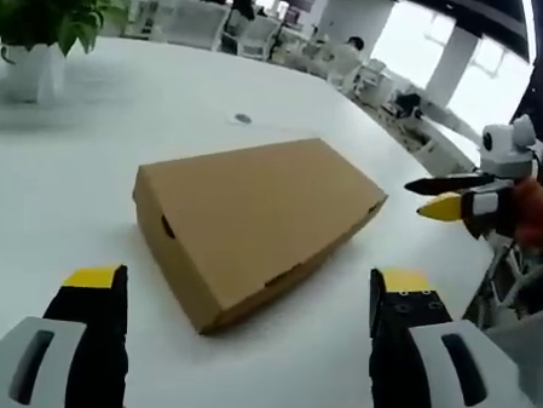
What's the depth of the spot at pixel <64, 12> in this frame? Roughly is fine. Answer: 21 centimetres.
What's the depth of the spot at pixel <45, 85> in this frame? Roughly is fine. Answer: 31 centimetres.
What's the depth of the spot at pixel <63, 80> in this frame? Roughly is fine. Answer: 39 centimetres.
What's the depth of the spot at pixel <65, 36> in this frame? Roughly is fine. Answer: 22 centimetres.
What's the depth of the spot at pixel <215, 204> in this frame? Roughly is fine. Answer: 23 centimetres.
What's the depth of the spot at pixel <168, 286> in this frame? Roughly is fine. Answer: 25 centimetres.
